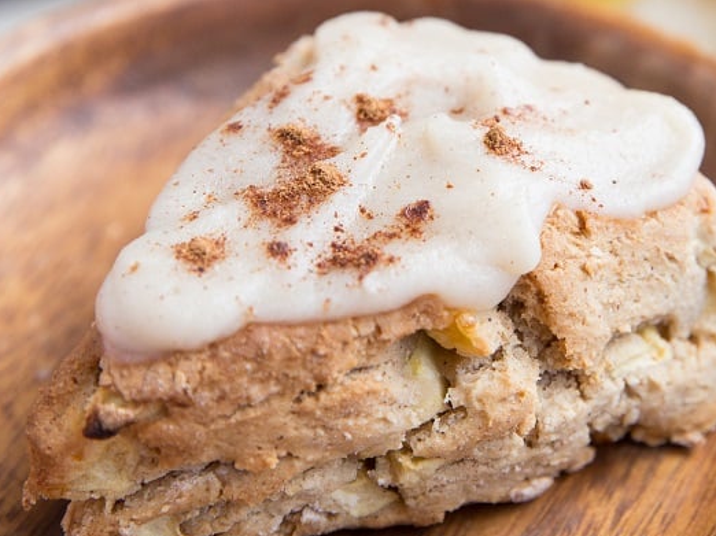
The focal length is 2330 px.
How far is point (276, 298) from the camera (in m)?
0.311
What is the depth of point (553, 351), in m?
0.326
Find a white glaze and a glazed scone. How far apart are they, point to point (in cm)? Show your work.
White glaze: pixel (394, 177), depth ≈ 32.8 cm
Glazed scone: pixel (397, 305), depth ≈ 31.3 cm
Gap across the image ≈ 1.7 cm
Depth gap = 32.8 − 31.3 = 1.5 cm
Straight-line distance = √(gap across the image² + depth gap²) = √(1.7² + 1.5²) = 2.3 cm
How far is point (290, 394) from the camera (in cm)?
31.2
